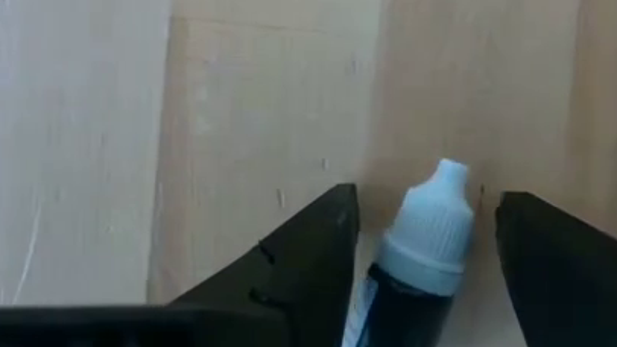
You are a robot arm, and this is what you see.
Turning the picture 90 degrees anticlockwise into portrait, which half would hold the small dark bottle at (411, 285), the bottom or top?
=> top
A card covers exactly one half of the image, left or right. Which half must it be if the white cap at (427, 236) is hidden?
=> right
